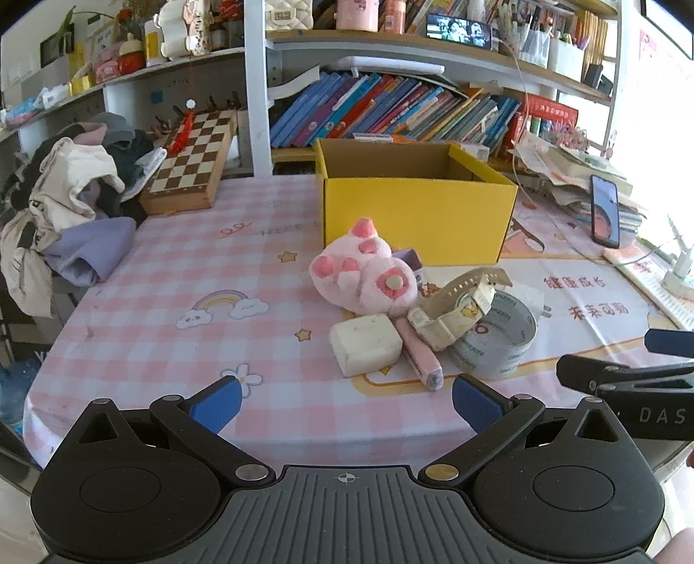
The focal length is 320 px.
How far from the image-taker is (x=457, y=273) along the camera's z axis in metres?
0.39

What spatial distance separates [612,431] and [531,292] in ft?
0.99

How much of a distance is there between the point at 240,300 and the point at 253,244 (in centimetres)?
12.2

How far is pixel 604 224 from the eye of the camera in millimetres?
497

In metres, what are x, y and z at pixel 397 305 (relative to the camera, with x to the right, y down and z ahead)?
(0.043, 0.006, 0.286)

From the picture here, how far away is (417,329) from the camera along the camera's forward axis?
0.27m

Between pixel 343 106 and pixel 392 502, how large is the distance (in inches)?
30.34

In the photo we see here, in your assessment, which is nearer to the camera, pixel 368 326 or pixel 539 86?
pixel 368 326

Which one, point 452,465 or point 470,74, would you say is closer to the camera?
point 452,465

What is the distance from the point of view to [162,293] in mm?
350

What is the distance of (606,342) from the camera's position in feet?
0.98

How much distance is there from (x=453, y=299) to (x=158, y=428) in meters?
0.24

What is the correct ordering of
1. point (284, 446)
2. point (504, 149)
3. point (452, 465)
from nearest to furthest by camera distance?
point (452, 465)
point (284, 446)
point (504, 149)

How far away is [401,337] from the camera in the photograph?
0.28 metres

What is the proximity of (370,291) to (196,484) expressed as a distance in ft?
0.80

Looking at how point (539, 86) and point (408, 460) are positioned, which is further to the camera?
point (539, 86)

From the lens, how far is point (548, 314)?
1.094ft

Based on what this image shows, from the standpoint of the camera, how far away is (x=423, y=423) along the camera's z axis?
0.24 m

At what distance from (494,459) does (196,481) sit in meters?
0.07

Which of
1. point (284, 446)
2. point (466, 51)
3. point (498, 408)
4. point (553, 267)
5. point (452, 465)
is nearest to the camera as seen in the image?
point (452, 465)

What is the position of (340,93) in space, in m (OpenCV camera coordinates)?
(-0.018, -0.470, 0.633)

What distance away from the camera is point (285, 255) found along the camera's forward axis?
415mm

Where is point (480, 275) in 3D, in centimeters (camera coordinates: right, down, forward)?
(11.7, -2.1, 26.9)
